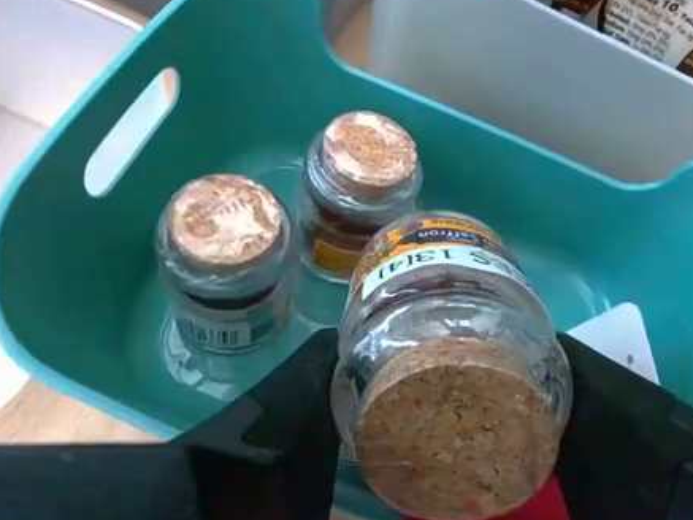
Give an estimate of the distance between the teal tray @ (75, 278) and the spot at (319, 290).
87 mm
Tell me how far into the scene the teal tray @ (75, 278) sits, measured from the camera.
139 mm
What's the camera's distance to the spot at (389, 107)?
197 mm
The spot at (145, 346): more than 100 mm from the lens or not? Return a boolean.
true
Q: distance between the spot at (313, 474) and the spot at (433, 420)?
20 mm
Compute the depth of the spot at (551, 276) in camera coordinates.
222 mm
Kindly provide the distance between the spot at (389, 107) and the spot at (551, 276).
102 mm
